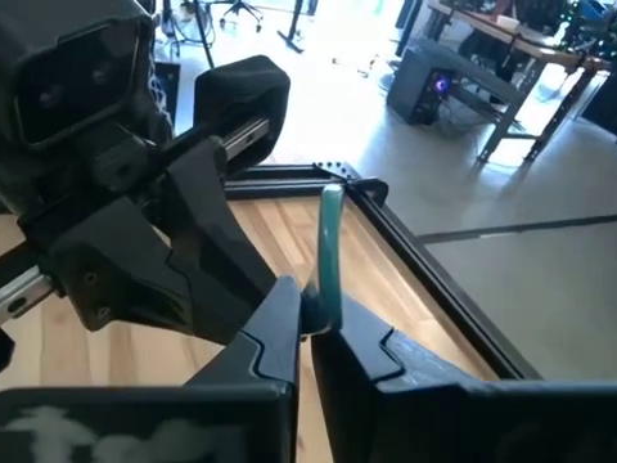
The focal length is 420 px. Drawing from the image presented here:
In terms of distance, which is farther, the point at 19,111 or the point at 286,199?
the point at 286,199

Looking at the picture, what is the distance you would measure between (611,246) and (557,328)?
1160 millimetres

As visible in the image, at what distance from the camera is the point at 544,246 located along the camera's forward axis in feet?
8.516

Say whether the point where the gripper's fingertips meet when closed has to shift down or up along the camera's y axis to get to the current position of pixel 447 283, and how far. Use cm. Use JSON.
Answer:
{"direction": "down", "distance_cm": 5.7}

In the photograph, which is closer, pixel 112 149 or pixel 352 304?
pixel 352 304

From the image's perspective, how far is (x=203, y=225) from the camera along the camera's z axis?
0.145 metres

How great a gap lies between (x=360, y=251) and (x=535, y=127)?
3592 mm

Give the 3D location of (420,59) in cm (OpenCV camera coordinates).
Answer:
(89.2, -137.3, 341.7)

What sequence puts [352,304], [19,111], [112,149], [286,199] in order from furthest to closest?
[286,199], [112,149], [19,111], [352,304]

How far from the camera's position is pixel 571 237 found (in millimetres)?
2768

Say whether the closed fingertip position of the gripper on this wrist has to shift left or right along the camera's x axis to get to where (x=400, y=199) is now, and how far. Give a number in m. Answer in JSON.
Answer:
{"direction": "right", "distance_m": 0.544}

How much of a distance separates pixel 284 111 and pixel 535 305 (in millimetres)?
2250

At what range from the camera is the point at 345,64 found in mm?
4458

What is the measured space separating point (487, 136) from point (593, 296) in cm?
169.7

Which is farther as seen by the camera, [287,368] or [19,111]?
[19,111]

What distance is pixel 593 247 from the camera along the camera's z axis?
2.737 meters

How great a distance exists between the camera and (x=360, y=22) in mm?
4711

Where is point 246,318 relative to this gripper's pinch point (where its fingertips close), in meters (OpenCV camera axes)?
(-0.022, 0.011, 0.028)

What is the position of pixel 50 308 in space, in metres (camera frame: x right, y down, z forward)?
(-0.273, 0.081, 0.420)

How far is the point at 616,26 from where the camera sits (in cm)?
313.2

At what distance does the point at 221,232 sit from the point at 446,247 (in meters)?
2.290

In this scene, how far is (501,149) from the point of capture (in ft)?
11.735

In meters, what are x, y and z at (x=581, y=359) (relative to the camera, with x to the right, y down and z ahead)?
(1.175, 0.553, 1.903)

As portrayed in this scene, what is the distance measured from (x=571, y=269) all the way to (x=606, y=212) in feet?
3.387

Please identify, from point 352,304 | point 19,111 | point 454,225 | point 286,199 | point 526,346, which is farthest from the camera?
point 454,225

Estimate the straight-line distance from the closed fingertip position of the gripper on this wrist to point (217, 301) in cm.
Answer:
4.2

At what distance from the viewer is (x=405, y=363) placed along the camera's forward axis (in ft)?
0.215
